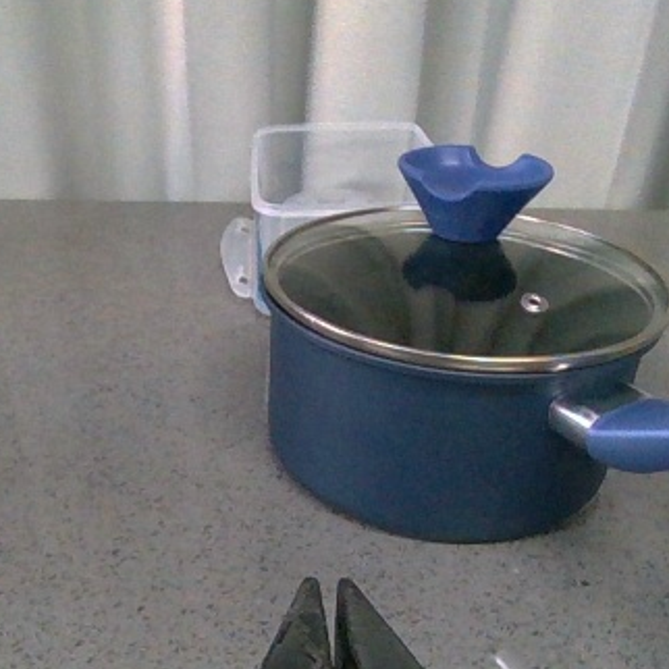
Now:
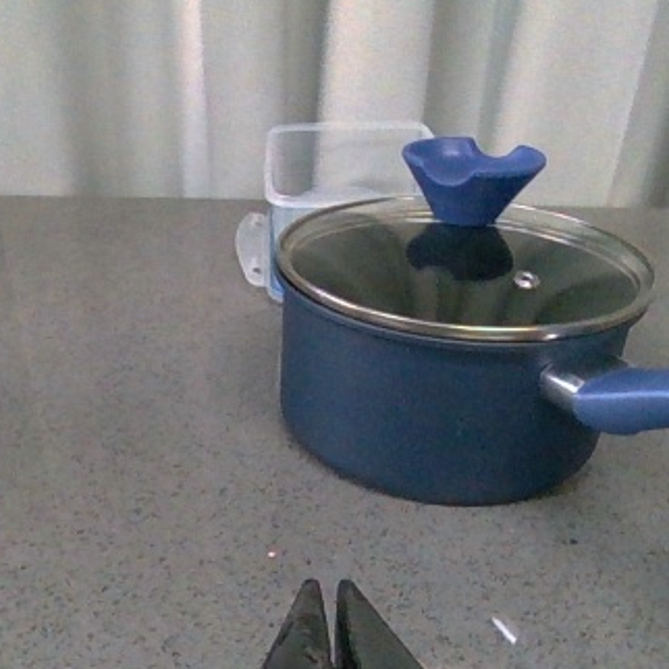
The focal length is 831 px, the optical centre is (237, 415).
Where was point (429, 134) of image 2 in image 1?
[424, 138]
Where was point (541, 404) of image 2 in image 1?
[550, 438]
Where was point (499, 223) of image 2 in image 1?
[501, 236]
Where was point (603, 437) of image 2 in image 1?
[616, 471]
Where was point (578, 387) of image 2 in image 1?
[591, 422]
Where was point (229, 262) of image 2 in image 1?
[214, 271]
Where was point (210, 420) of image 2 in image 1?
[194, 448]
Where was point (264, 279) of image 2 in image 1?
[251, 290]
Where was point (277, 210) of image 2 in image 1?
[264, 219]
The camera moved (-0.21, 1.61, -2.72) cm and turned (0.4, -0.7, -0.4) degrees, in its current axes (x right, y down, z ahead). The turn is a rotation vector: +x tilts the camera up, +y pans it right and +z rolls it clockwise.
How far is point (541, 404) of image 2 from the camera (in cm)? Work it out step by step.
In image 1: (550, 438)
Lens distortion: small
With the camera's turn undone = (550, 438) rotated by (-0.4, 0.7, 0.4) degrees = (562, 446)
Shift in y = 446 − 404 = 42 px
Pixels from centre = 446 − 415 = 31 px
Depth = (focal length × move down − pixels from centre × move ahead) / shift = (831 × 1.61 − 31 × (-2.72)) / 42 = (1337.91 − (-84.32)) / 42 = 1422.23 / 42 = 33.9 cm
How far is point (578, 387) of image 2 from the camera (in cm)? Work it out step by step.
In image 1: (591, 422)
Lens distortion: small
With the camera's turn undone = (591, 422) rotated by (-0.4, 0.7, 0.4) degrees = (603, 430)
Shift in y = 430 − 387 = 43 px
Pixels from centre = 430 − 415 = 15 px
Depth = (focal length × move down − pixels from centre × move ahead) / shift = (831 × 1.61 − 15 × (-2.72)) / 43 = (1337.91 − (-40.8)) / 43 = 1378.71 / 43 = 32.1 cm
